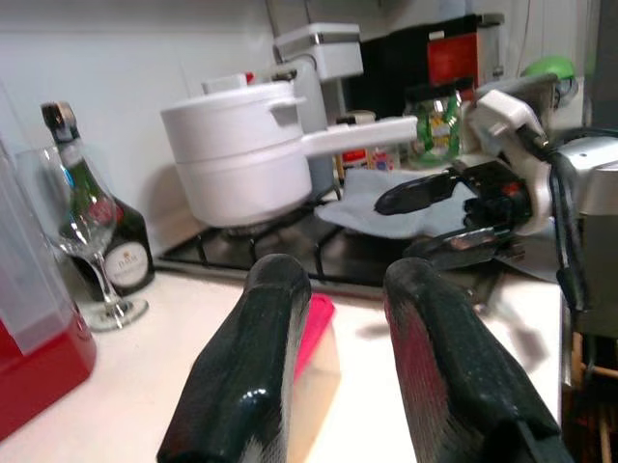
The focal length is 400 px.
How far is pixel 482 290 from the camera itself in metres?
0.343

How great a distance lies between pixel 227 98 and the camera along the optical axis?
0.478 metres

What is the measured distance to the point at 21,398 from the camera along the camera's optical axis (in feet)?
1.018

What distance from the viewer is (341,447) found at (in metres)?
0.240

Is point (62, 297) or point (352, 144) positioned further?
point (352, 144)

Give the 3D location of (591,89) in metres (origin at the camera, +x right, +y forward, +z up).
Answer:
(0.304, 0.420, 0.156)

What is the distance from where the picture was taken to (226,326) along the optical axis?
6.8 centimetres

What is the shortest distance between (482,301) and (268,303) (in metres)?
0.308

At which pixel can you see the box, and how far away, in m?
[314,352], 0.231 m

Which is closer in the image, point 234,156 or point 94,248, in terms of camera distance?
point 94,248

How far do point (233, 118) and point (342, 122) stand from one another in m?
0.333

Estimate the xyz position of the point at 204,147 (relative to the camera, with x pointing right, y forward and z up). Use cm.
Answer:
(-13.7, 49.8, 10.9)

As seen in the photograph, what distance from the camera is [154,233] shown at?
0.660m

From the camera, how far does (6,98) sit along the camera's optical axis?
485 millimetres

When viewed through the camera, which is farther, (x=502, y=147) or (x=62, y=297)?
(x=62, y=297)

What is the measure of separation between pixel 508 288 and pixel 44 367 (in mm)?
407

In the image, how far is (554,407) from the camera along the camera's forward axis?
0.787 ft

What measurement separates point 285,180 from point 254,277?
45.7 centimetres
